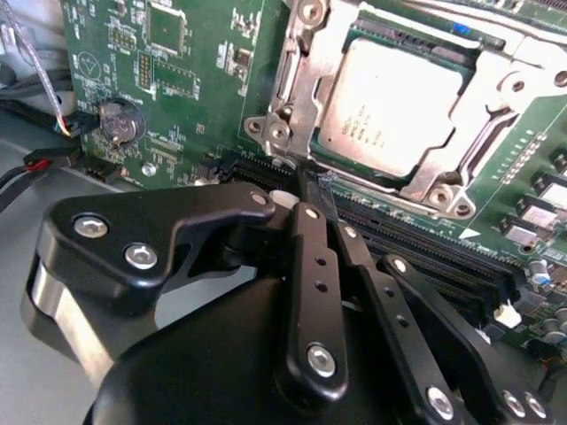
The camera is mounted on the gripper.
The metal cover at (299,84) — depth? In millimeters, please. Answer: Somewhere near 129 millimeters.
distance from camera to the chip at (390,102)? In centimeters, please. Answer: It's about 12 centimeters away.
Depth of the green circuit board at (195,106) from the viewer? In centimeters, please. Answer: That's 16 centimeters.
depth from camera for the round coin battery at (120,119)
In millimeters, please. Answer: It's about 167 millimeters away.
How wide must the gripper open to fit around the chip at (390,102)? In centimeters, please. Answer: The chip at (390,102): about 4 centimeters.
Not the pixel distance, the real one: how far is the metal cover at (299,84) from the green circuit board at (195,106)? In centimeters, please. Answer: approx 5 centimeters
